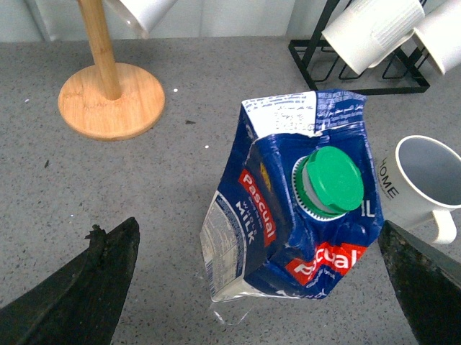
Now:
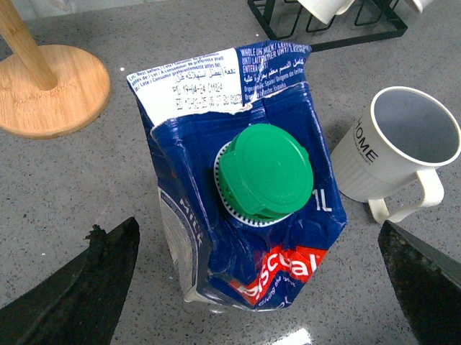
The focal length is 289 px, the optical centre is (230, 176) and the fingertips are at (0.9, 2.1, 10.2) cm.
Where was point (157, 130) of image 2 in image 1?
[261, 140]
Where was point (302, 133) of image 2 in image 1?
[357, 157]
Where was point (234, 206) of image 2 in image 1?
[306, 201]
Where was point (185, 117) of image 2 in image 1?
[281, 134]
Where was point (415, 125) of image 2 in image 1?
[433, 171]
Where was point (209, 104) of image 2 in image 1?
[294, 128]
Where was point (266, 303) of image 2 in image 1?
[311, 288]
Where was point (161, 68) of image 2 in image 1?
[266, 99]
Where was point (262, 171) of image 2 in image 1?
[331, 178]
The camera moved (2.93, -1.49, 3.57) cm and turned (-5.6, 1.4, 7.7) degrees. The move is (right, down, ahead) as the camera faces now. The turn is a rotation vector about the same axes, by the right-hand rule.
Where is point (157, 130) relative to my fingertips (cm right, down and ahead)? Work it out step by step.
In image 1: (261, 140)
Lens distortion: small
With the camera's turn undone = (261, 140) rotated by (5.6, -1.4, -7.7) degrees = (247, 108)
Shift in x = 247 - 157 = 90 px
Pixels from centre = 247 - 230 = 17 px
Depth = (focal length × move right - pixels from centre × move ahead) / shift = (289 × 2.93 - 17 × 3.57) / 90 = (846.77 - 60.69) / 90 = 786.08 / 90 = 8.7 cm
Right of the camera = (x - centre x) × depth / focal length = (157 - 230) × 8.7 / 289 = -2.2 cm
Down from the camera = (y - centre y) × depth / focal length = (130 - 176) × 8.7 / 289 = -1.4 cm
Offset = (right, down, depth) - fingertips = (-2.2, -1.4, 8.7) - (0.9, 2.1, 10.2) = (-3.1, -3.5, -1.5) cm
Between the fingers? no
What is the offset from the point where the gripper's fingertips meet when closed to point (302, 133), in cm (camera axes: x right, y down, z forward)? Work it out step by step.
In image 1: (357, 157)
Lens distortion: small
With the camera's turn undone = (357, 157) rotated by (5.6, -1.4, -7.7) degrees = (345, 112)
Shift in x = 345 - 302 = 43 px
Pixels from centre = 345 - 230 = 115 px
Depth = (focal length × move right - pixels from centre × move ahead) / shift = (289 × 2.93 - 115 × 3.57) / 43 = (846.77 - 410.55) / 43 = 436.22 / 43 = 10.1 cm
Right of the camera = (x - centre x) × depth / focal length = (302 - 230) × 10.1 / 289 = 2.5 cm
Down from the camera = (y - centre y) × depth / focal length = (133 - 176) × 10.1 / 289 = -1.5 cm
Offset = (right, down, depth) - fingertips = (2.5, -1.5, 10.1) - (0.9, 2.1, 10.2) = (1.6, -3.6, -0.1) cm
Between the fingers? no
